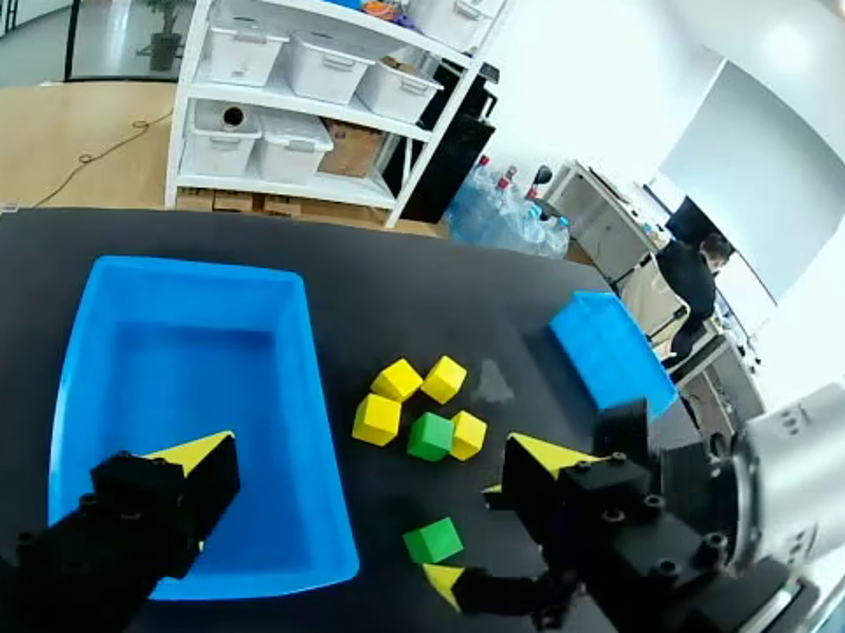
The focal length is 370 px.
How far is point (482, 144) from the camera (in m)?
1.782
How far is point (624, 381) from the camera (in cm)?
41.7
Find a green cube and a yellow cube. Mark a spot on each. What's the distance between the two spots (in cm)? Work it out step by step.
Green cube: pixel (432, 542), depth ≈ 22.7 cm
Yellow cube: pixel (444, 379), depth ≈ 34.2 cm
Gap in the image plane ≈ 10.6 cm
Depth gap = 34.2 - 22.7 = 11.5 cm
Total distance = √(gap in the image plane² + depth gap²) = √(10.6² + 11.5²) = 15.6 cm
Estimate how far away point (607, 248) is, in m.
2.560
